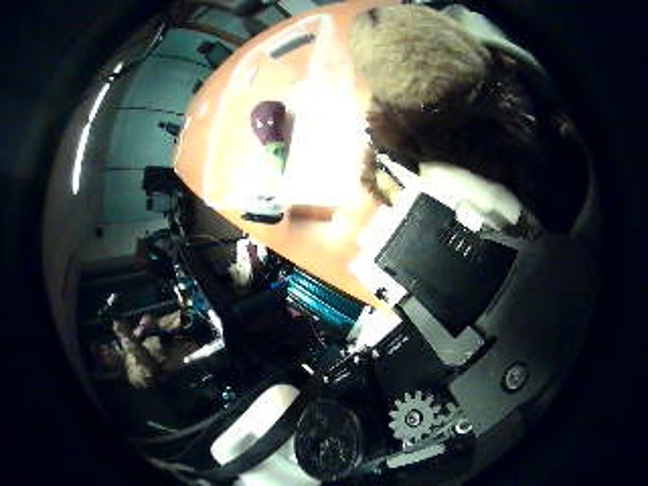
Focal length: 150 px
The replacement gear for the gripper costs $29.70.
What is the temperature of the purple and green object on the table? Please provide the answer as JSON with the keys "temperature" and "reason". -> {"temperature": null, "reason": "The temperature cannot be determined from a photo."}
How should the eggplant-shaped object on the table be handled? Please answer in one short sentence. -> It should be grasped gently around its body, without squeezing it hard.
Which is closer to the camera if you compare the spot at (233,278) and the spot at (225,140)? -> The spot at (225,140)
Check the photo: how much farther is the spot at (217,223) than the spot at (268,126) in centimeters? -> Approx. 210.4 centimetres
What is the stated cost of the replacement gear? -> $29.70
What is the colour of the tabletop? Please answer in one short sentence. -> The tabletop is orange.
